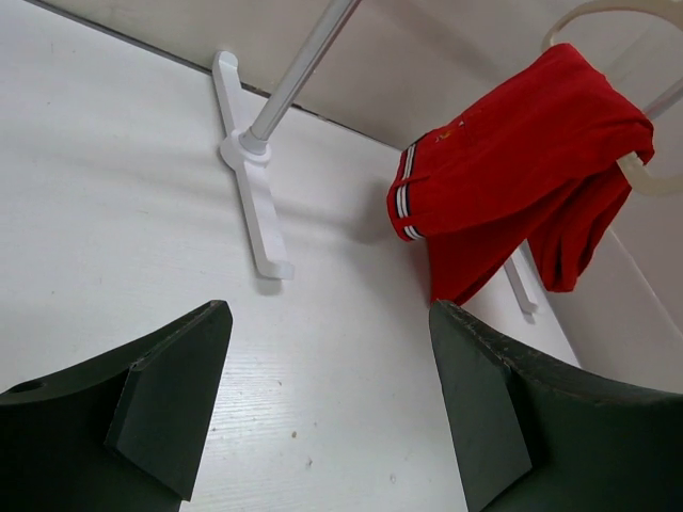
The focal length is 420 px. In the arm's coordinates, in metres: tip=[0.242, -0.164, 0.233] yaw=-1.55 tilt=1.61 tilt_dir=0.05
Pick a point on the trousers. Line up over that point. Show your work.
Trousers: at (512, 160)
Going straight down, the gripper lands at: (166, 467)
Error right in the picture ≈ 0.220 m
Error up in the picture ≈ 0.278 m
Picture right, in the arm's axes = (cos(yaw), sin(yaw)) = (cos(-1.55), sin(-1.55)) = (0.021, -1.000)
Picture up, in the arm's axes = (-sin(yaw), cos(yaw)) = (1.000, 0.021)
Move = error right * picture right + error up * picture up = 0.220 * (0.021, -1.000) + 0.278 * (1.000, 0.021) = (0.283, -0.214) m
New position = tip + move = (0.242, -0.164) + (0.283, -0.214) = (0.525, -0.378) m
Distance to move = sqrt(0.283^2 + (-0.214)^2) = 0.355 m
Lined up before moving (within 0.02 m)? 0.355 >= 0.02, so no
